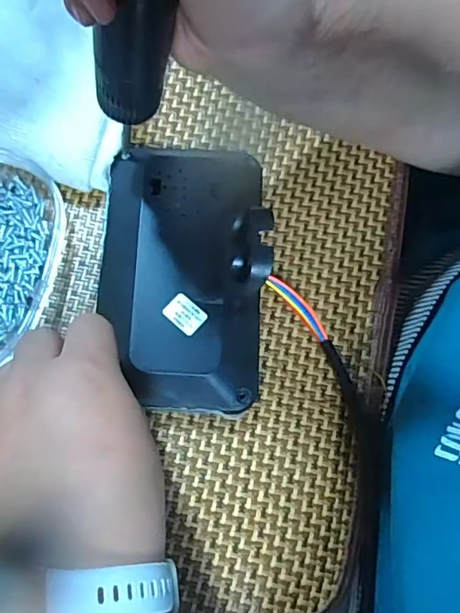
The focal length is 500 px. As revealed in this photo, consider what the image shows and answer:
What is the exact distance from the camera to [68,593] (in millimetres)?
142

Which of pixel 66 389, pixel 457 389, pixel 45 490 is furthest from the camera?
pixel 457 389

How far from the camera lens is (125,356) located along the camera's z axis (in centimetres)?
26.0

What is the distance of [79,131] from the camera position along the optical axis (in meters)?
0.300

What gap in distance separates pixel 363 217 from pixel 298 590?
21.8cm

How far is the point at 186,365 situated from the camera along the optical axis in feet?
0.844

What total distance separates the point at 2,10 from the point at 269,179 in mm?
194

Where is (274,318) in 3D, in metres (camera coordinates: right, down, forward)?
(0.025, 0.008, 0.300)

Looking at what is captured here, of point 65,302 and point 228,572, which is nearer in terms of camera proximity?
point 228,572

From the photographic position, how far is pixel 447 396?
0.780 ft

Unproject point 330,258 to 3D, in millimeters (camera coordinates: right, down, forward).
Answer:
(58, -27, 317)

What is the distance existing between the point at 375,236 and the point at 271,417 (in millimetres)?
131

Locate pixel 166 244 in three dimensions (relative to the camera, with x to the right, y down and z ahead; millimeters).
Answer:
(-36, -33, 278)

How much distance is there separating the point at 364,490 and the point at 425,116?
19.4 cm

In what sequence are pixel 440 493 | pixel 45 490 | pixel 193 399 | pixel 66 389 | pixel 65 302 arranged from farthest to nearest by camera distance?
pixel 65 302, pixel 193 399, pixel 440 493, pixel 66 389, pixel 45 490

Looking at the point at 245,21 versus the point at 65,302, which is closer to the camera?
the point at 245,21

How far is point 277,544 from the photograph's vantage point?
0.252 m

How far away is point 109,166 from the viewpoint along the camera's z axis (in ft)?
1.004

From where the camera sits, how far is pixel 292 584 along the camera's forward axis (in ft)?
0.812

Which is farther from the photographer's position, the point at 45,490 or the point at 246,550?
the point at 246,550

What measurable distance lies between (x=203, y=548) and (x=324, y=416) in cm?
9.7

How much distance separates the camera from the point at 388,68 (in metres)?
0.250

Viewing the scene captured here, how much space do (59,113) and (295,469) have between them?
0.247 meters
